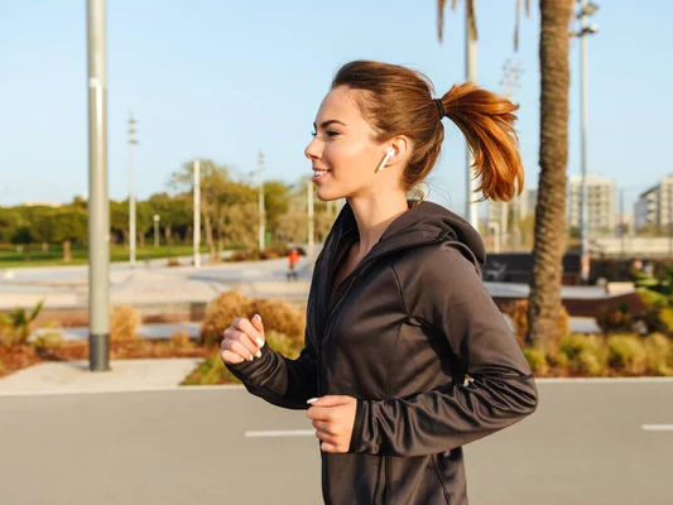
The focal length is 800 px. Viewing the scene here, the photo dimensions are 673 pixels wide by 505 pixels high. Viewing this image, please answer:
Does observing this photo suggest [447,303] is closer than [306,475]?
Yes

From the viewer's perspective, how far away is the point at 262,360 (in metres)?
1.94

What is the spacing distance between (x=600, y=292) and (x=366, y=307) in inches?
882

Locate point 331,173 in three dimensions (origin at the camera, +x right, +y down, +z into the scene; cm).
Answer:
(-1, -18, 178)

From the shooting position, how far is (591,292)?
22.7 m

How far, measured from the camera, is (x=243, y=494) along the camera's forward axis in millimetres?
5126

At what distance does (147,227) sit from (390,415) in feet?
242

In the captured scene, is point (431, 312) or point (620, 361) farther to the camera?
point (620, 361)

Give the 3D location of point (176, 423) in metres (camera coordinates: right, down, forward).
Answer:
(-1.41, 1.50, 7.00)

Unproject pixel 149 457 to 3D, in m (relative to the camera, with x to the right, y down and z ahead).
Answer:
(-1.39, 1.53, 5.94)

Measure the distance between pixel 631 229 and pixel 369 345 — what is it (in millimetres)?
26490

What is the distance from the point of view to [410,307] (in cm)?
162

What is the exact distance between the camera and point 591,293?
22.2 metres

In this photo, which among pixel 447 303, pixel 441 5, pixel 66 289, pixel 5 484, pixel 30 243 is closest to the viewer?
pixel 447 303

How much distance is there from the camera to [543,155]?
1055cm

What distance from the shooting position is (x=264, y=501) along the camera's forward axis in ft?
16.4

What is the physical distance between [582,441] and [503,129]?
501 cm

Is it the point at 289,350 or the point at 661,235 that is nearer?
the point at 289,350

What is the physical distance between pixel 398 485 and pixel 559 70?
961cm

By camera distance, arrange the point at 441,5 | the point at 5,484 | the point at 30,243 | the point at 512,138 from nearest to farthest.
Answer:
the point at 512,138
the point at 5,484
the point at 441,5
the point at 30,243

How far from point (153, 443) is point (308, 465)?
1392mm

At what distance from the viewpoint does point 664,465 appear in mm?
5637

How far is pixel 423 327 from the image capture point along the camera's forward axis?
64.9 inches
